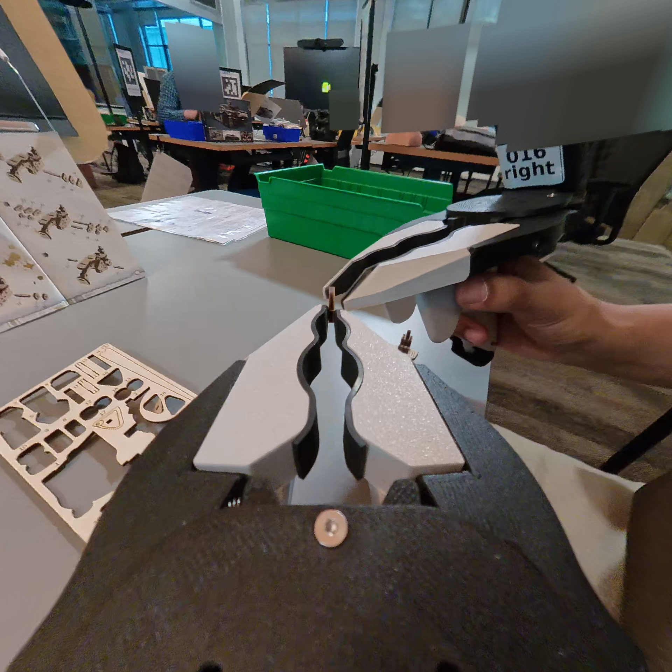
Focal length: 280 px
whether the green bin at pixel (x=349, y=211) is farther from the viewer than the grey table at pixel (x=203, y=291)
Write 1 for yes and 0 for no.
1
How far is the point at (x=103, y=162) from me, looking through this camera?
447.9 centimeters
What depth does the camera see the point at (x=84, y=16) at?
470.5 centimeters
